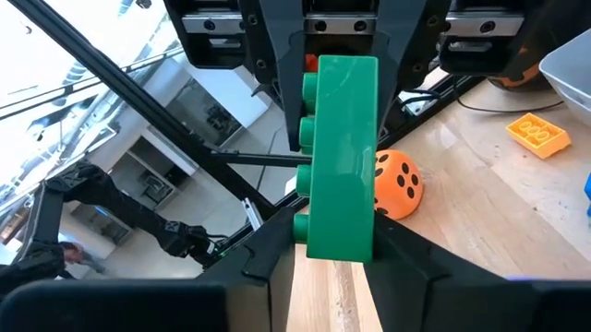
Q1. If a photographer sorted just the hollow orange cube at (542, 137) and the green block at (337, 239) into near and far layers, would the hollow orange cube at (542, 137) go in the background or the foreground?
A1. the background

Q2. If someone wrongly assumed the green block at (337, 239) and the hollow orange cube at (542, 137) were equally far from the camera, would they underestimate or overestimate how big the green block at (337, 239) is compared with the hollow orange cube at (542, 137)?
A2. overestimate

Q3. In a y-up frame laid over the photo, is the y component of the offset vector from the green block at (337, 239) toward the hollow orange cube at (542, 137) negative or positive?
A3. positive

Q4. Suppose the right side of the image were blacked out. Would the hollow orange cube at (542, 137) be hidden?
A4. yes

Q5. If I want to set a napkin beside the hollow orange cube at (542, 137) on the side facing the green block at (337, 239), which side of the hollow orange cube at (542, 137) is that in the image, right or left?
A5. left

